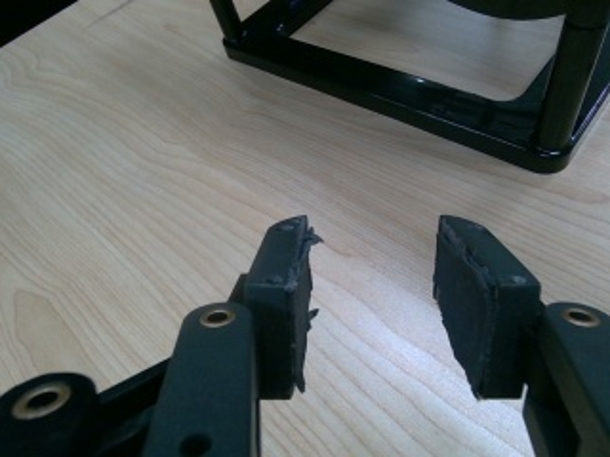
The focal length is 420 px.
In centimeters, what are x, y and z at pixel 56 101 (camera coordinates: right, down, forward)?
(-21.0, -10.8, 36.8)

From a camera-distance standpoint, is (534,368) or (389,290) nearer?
(534,368)

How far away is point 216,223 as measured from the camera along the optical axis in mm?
243

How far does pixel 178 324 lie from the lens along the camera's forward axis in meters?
0.212

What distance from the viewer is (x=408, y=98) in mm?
244

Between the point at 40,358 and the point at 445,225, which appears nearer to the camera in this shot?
the point at 445,225

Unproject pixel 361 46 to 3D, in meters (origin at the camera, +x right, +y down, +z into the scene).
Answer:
(0.042, -0.136, 0.305)

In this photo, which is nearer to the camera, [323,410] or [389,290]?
[323,410]

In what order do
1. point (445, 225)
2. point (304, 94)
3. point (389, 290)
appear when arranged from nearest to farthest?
point (445, 225) → point (389, 290) → point (304, 94)

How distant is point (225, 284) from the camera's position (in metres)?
0.217

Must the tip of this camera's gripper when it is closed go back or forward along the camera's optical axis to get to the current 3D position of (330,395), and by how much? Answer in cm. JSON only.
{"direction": "forward", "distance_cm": 6.1}

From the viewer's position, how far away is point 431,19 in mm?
303

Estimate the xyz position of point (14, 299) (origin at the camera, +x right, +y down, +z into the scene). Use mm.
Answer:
(-166, 41, 251)

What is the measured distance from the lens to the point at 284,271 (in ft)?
0.259

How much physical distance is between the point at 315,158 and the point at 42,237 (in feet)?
0.589

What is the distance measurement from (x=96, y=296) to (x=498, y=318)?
223 millimetres

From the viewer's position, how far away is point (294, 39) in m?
0.312

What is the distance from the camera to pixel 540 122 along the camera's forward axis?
19.0cm

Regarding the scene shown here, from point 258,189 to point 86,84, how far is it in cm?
22.6

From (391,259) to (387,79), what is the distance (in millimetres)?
126

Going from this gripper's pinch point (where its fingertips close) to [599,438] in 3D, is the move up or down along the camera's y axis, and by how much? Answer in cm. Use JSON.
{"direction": "down", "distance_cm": 1.9}

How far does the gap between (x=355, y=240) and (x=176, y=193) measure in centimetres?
12.3

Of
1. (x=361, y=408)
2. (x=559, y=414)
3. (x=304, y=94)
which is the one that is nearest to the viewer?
(x=559, y=414)

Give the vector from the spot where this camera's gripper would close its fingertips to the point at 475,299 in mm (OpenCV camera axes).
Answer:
(15, 7, -34)

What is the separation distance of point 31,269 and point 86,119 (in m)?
0.137

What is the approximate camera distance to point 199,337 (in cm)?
6.7

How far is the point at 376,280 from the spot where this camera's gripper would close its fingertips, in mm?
88
